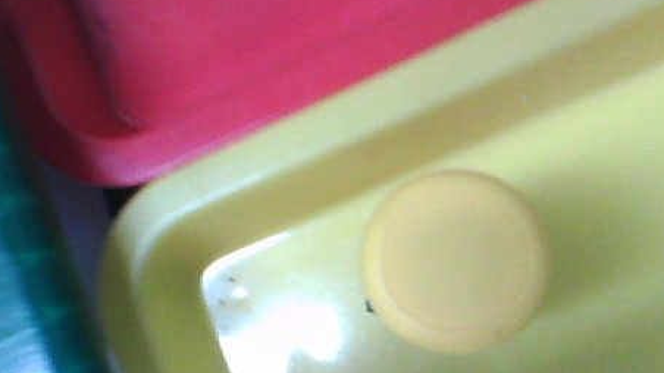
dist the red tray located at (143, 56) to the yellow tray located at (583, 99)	143 mm
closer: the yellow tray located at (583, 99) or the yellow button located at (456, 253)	The yellow button
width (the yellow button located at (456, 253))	37 mm
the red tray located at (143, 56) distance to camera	251 mm
